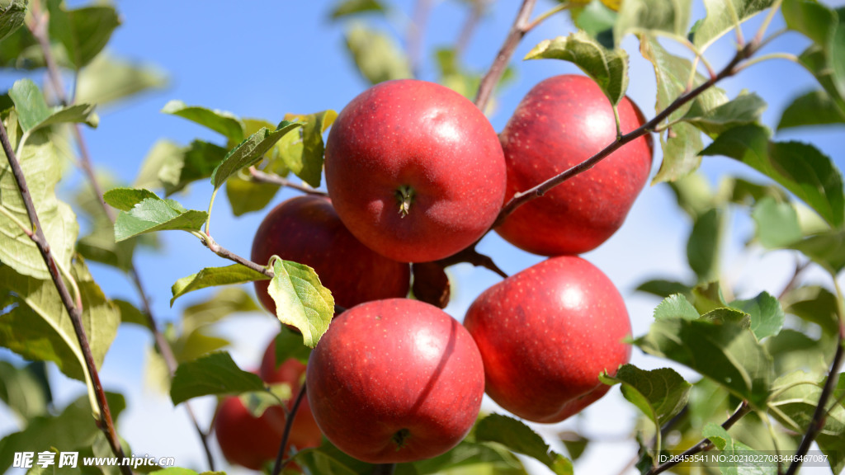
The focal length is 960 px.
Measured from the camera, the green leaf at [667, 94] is 39.2 cm away.
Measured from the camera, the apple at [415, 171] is 38.8 cm away.
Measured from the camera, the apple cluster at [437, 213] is 39.3 cm away.
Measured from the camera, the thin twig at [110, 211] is 52.3 cm away.
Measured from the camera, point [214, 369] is 44.2 cm away.
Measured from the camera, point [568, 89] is 43.2 cm away.
